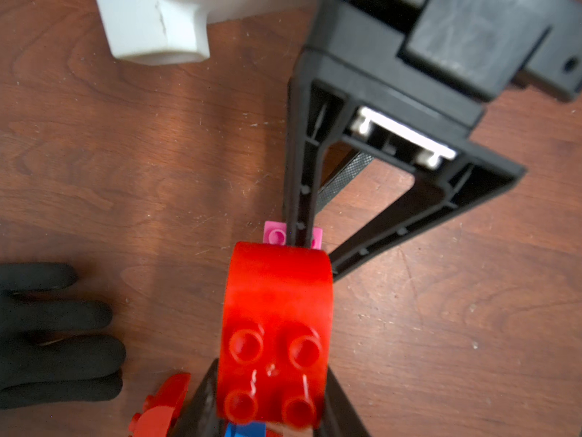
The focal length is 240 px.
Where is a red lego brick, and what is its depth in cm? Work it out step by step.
Position in the image: (279, 295)
Opposite edges: (222, 331), (329, 341)
Apparent span = sqrt((329 - 222)^2 + (341 - 331)^2) = 107 px
Actual span: about 3.0 cm
Depth = focal length * actual span / apparent span = 240 * 3.0 / 107 = 6.7 cm
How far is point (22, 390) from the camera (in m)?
0.16
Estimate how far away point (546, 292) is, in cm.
17.1
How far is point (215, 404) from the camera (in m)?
0.07
